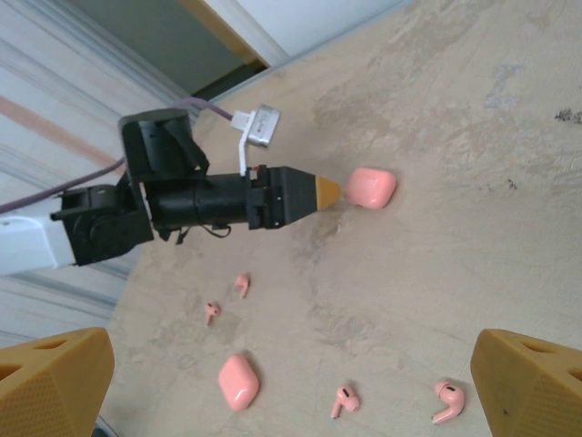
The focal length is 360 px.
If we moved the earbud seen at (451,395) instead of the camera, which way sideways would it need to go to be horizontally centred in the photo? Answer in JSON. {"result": "left"}
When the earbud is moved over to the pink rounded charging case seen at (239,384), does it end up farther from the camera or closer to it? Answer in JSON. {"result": "farther"}
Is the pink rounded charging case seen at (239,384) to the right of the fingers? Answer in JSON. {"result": false}
